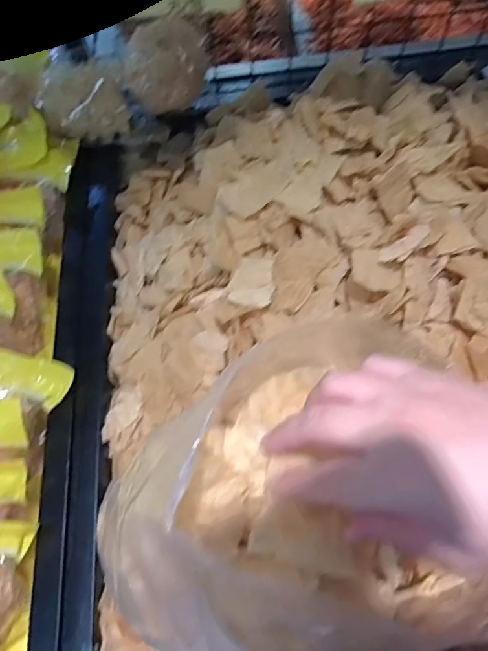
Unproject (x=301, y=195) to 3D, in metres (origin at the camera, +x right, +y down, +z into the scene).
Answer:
(0.065, -0.145, 0.483)

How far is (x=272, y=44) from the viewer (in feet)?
2.725

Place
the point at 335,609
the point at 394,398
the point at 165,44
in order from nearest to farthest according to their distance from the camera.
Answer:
the point at 394,398
the point at 335,609
the point at 165,44

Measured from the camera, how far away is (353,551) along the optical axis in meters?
0.241

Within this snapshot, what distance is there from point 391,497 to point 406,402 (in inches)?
1.66

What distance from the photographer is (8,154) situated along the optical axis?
619 millimetres

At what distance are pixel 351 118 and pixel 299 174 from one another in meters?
0.102

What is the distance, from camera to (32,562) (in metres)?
0.429

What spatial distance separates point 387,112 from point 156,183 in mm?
334

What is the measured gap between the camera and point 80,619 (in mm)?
412

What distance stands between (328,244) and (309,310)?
0.257ft

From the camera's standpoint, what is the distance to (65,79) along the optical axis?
618mm

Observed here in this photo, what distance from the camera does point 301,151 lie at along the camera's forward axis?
0.538 m

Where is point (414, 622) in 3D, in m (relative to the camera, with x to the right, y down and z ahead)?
(0.087, 0.152, 0.222)

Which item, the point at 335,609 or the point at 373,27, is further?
the point at 373,27

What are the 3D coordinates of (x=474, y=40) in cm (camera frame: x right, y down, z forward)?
(38.0, -47.1, 71.6)

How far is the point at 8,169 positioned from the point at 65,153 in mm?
86

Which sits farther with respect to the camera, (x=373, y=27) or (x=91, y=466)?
(x=373, y=27)

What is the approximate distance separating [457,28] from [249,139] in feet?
1.801

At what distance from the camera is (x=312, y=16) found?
0.904 meters

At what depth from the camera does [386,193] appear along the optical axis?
1.560ft

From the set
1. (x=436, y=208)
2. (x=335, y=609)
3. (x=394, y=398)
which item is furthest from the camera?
(x=436, y=208)

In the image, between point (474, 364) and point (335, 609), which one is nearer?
point (335, 609)
